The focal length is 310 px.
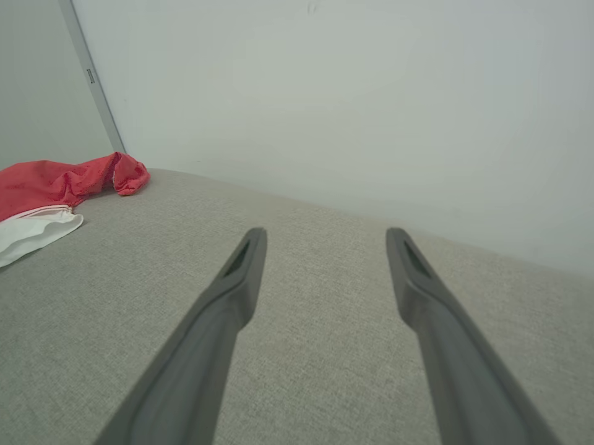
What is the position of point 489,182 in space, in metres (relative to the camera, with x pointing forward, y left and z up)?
(0.446, -0.302, 0.063)

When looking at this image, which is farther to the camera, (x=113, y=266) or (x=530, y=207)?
(x=530, y=207)

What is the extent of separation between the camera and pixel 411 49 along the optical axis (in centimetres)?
42.1

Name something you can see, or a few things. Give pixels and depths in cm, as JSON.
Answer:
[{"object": "garment", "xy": [22, 191], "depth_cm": 44.7}]

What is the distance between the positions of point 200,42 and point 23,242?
49.3 cm

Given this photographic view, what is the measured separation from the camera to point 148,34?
70.3cm

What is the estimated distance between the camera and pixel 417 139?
477 mm

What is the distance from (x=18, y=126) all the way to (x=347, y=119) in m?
0.82

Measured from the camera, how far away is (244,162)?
2.386 feet

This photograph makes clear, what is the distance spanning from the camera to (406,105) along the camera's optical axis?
0.46 meters

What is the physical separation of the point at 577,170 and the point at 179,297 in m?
0.52

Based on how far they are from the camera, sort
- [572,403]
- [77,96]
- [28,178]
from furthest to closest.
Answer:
[77,96] → [28,178] → [572,403]

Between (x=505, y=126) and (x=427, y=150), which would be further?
(x=427, y=150)

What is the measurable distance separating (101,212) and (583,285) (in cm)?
59.1

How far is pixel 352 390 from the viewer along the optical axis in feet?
0.64

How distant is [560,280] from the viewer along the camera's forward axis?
0.27 meters

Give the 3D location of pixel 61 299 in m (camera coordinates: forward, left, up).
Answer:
(0.294, 0.220, -0.072)

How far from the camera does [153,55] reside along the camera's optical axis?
0.72 m
